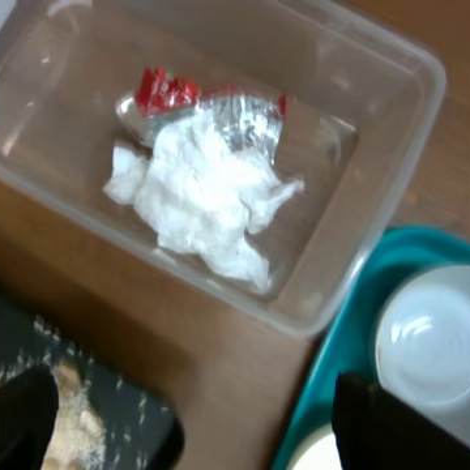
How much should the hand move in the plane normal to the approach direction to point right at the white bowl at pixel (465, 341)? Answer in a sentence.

It's 20.4 cm to the right and 13.9 cm down in the gripper's frame.

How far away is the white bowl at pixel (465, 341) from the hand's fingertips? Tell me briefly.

Looks like 30.5 cm.

